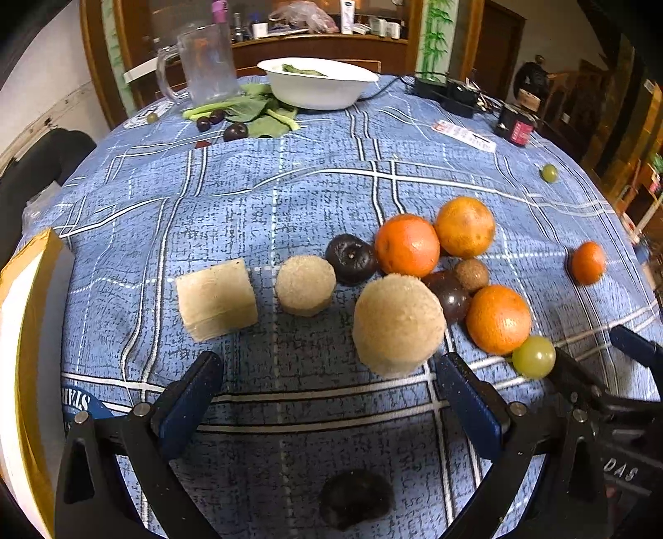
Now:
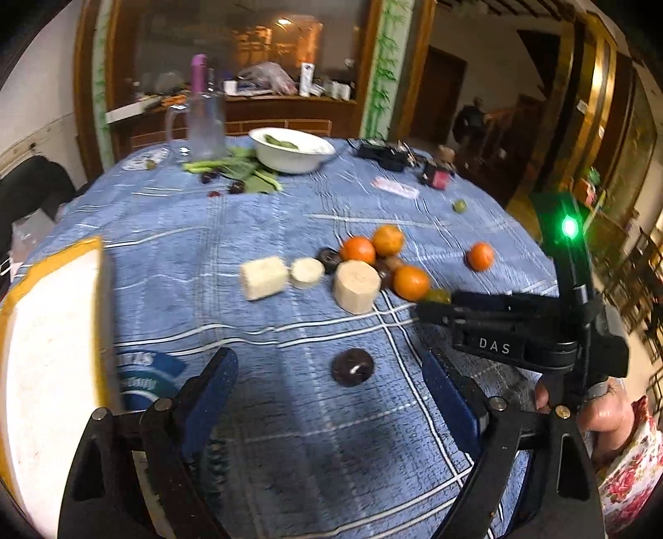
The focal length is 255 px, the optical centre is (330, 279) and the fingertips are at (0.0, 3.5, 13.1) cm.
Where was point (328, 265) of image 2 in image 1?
[348, 274]
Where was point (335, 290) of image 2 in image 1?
[354, 329]
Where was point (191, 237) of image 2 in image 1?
[150, 214]
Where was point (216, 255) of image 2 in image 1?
[169, 247]
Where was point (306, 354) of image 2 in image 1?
[279, 454]
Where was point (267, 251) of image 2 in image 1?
[249, 236]
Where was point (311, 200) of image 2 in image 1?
[340, 144]
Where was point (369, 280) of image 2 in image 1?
[421, 329]
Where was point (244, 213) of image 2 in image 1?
[232, 169]
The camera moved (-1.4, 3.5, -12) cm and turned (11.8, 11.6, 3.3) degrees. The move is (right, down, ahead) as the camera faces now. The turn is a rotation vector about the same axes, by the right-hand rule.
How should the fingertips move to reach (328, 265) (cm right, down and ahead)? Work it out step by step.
Same point in image 1: (348, 274)
Lens distortion: small
With the camera's turn undone = (348, 274) rotated by (-11.8, -11.6, -3.3) degrees = (297, 328)
Disparity in y = 328 - 265 = 63 px
Pixels from centre = 328 - 279 = 49 px
Depth = (focal length × move down - pixels from centre × move ahead) / disparity = (255 × 3.5 - 49 × (-12)) / 63 = (892.5 - (-588)) / 63 = 1480.5 / 63 = 23.5 cm
Right of the camera = (x - centre x) × depth / focal length = (328 - 330) × 23.5 / 255 = -0.2 cm
Down from the camera = (y - centre y) × depth / focal length = (265 - 279) × 23.5 / 255 = -1.3 cm
Offset = (right, down, depth) - fingertips = (-0.2, -1.3, 23.5) - (0.0, 3.5, 13.1) = (-0.2, -4.8, 10.4) cm
Between the fingers? no
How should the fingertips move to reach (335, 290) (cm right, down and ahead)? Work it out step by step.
Same point in image 1: (354, 329)
Lens distortion: small
With the camera's turn undone = (354, 329) rotated by (-11.8, -11.6, -3.3) degrees = (307, 387)
Disparity in y = 387 - 290 = 97 px
Pixels from centre = 387 - 279 = 108 px
Depth = (focal length × move down - pixels from centre × move ahead) / disparity = (255 × 3.5 - 108 × (-12)) / 97 = (892.5 - (-1296)) / 97 = 2188.5 / 97 = 22.6 cm
Right of the camera = (x - centre x) × depth / focal length = (335 - 330) × 22.6 / 255 = 0.4 cm
Down from the camera = (y - centre y) × depth / focal length = (290 - 279) × 22.6 / 255 = 1.0 cm
Offset = (right, down, depth) - fingertips = (0.4, 1.0, 22.6) - (0.0, 3.5, 13.1) = (0.4, -2.5, 9.5) cm
Between the fingers? no
